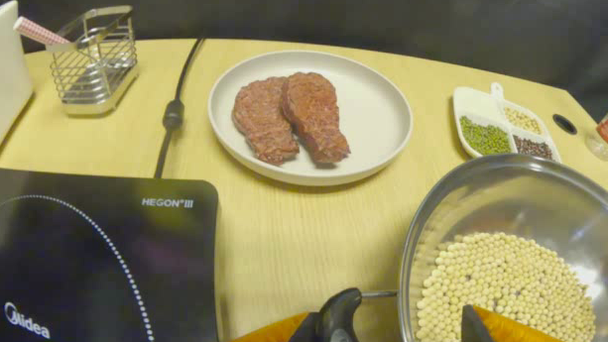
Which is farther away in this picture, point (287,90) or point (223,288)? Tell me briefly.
Point (287,90) is the more distant one.
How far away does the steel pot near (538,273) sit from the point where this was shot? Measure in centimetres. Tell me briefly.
The steel pot near (538,273) sits about 21.0 cm away.
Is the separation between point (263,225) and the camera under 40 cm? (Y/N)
Y.
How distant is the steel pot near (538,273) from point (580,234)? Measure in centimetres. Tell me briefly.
Somewhere around 6.8 cm.
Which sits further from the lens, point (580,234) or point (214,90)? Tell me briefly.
Point (214,90) is deeper.
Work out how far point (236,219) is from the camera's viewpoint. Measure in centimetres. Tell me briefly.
25.1 cm or so.
